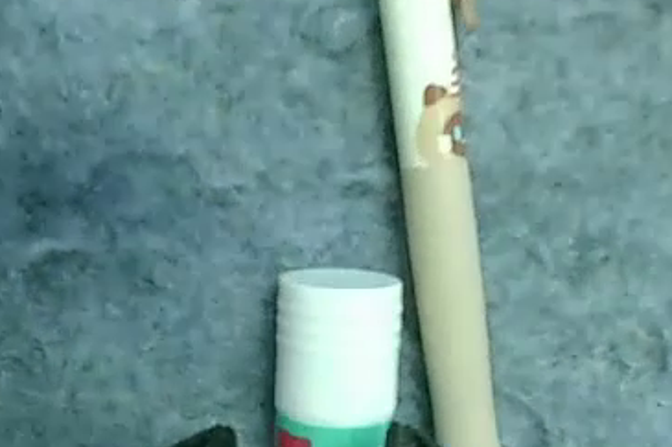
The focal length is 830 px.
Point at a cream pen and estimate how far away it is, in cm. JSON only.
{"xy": [440, 223], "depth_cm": 13.2}
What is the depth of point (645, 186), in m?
0.138
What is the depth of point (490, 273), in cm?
14.1
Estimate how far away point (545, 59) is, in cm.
13.5
